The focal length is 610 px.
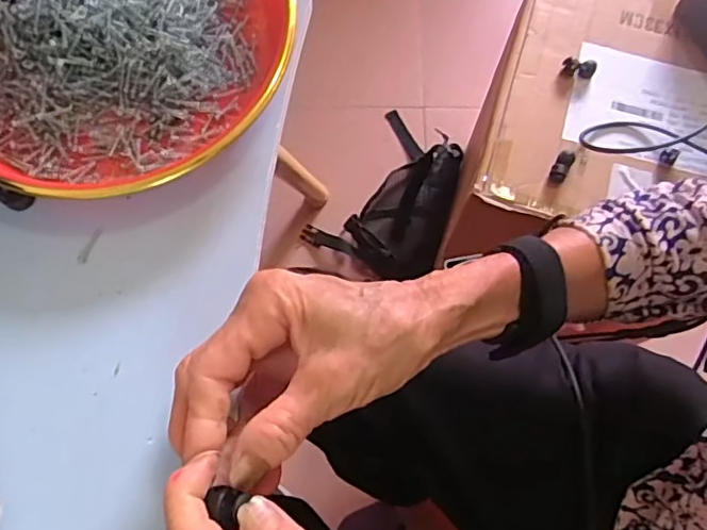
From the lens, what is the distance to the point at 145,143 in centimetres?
34.6

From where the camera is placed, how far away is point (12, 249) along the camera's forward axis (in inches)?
13.32

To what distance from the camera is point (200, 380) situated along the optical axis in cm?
25.0

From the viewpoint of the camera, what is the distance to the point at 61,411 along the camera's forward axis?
1.034ft

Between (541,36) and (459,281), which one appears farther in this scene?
(541,36)

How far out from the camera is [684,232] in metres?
0.334

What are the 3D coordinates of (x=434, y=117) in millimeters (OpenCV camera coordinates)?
(156, -283, 1166)

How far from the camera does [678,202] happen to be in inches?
13.53

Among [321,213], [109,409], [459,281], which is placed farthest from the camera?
[321,213]

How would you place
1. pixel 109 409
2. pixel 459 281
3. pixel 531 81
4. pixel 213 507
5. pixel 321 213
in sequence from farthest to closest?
pixel 321 213
pixel 531 81
pixel 109 409
pixel 459 281
pixel 213 507

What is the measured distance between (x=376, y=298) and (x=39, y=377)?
190mm

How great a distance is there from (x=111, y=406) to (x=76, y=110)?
0.554 feet

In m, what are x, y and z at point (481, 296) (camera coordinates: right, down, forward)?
(0.060, 0.015, 0.284)

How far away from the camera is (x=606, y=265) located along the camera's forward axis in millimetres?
326

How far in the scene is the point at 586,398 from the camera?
44.5 centimetres

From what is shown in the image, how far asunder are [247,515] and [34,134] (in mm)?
249

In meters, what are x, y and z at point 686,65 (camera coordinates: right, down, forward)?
(0.376, -0.225, 0.686)

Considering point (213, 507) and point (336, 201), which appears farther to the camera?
point (336, 201)

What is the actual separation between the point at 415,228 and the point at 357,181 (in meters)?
0.140

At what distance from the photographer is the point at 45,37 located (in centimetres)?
34.6

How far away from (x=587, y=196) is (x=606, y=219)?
1.067 feet

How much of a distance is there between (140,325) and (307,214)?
77.3 centimetres

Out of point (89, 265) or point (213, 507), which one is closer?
point (213, 507)
